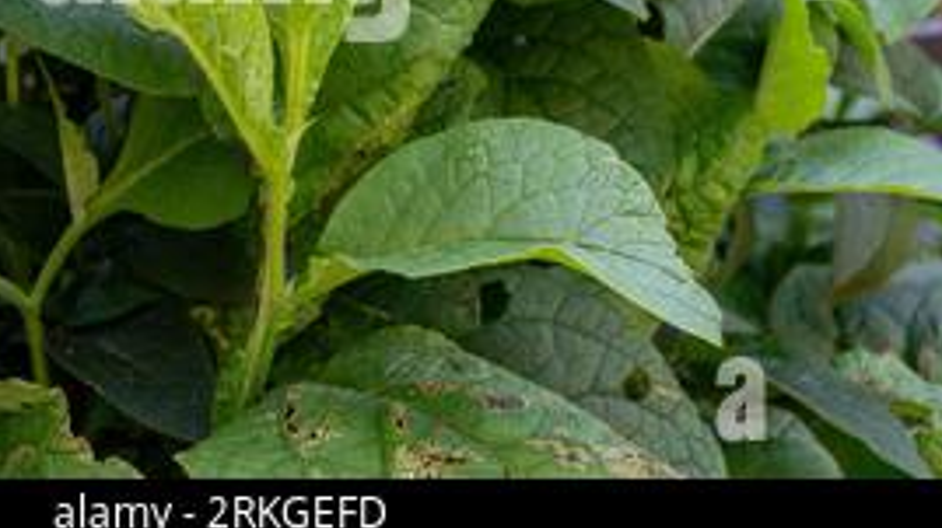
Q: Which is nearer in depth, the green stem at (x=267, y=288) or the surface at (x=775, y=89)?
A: the green stem at (x=267, y=288)
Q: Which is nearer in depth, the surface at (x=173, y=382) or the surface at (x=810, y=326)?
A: the surface at (x=173, y=382)
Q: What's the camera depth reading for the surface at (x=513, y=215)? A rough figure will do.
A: ~87 centimetres
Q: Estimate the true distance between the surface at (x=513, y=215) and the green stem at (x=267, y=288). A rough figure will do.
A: ~9 centimetres
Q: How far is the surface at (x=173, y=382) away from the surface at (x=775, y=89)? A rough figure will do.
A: ~27 centimetres
